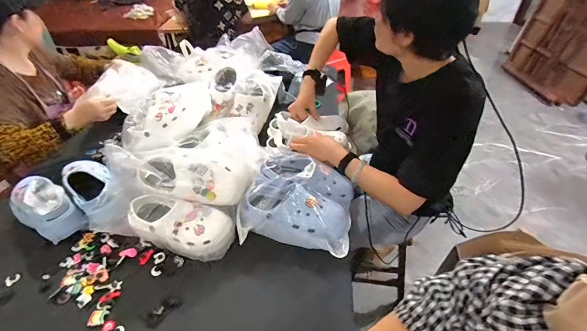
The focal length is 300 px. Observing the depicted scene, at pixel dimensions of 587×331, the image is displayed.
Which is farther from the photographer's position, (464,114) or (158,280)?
(464,114)

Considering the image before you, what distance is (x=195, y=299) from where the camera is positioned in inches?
24.91

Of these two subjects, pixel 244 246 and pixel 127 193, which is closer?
pixel 244 246

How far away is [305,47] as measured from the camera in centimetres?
211.2

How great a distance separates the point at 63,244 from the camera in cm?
73.7

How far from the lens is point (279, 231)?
2.334ft

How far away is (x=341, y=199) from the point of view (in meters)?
0.749

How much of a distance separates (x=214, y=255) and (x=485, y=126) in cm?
214.7

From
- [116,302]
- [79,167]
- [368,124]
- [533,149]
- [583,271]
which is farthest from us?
[533,149]

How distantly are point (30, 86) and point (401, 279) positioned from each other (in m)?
1.568

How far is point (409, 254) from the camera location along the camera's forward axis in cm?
156.8

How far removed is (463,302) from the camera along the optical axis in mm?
334

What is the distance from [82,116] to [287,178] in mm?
679

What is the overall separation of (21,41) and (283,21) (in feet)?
4.867

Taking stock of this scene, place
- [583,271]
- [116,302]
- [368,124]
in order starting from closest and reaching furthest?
[583,271] < [116,302] < [368,124]

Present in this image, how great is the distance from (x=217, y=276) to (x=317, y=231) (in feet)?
0.814

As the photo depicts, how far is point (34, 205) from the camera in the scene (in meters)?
0.699

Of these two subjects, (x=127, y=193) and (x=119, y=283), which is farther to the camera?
(x=127, y=193)

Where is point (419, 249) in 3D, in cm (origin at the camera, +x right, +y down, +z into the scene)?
(65.2, 43.1, 153.3)

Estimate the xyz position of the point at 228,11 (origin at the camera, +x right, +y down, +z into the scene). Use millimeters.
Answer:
(-433, -1019, 1969)

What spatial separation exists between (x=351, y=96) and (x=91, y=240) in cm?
126.3

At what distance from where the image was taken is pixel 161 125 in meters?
0.867

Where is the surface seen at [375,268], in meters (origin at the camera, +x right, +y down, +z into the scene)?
(0.353, 0.444, 1.275)
